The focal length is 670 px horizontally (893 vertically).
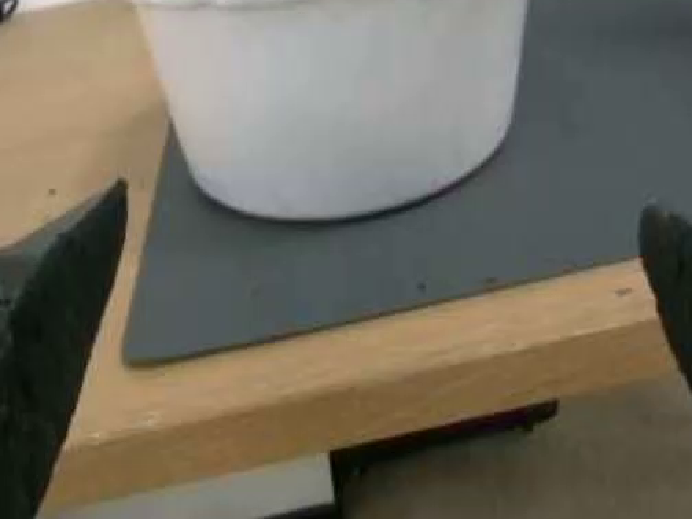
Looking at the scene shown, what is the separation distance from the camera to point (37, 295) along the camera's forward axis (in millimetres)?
92

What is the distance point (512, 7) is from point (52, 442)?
0.264 meters

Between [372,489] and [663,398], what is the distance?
23.57 inches

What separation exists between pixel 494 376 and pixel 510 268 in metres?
0.042

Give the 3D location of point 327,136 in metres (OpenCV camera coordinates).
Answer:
(-0.008, -0.041, 0.290)

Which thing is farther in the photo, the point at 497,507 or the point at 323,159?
the point at 497,507

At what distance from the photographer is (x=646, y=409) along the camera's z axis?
4.362 feet

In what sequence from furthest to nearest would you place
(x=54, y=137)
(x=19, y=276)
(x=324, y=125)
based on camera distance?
(x=54, y=137) → (x=324, y=125) → (x=19, y=276)

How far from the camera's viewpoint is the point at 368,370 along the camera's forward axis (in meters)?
0.247

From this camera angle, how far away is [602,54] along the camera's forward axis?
0.434m

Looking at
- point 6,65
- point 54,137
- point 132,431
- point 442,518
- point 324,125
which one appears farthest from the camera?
point 442,518

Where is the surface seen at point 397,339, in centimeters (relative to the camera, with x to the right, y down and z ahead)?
(1.9, 2.3, 25.6)

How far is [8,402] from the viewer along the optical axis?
8.4cm

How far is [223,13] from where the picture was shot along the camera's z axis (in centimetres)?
26.8

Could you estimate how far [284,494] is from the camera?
1.181 m

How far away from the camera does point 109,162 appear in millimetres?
415

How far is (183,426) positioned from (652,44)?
35.7cm

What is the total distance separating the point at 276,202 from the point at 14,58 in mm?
460

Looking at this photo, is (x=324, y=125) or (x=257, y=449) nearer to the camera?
(x=257, y=449)

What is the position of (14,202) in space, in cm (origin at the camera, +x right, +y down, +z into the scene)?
(-20.0, -2.6, 39.2)

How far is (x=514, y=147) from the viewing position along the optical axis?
0.352m

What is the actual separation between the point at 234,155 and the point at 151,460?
0.114 meters

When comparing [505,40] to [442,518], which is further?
[442,518]
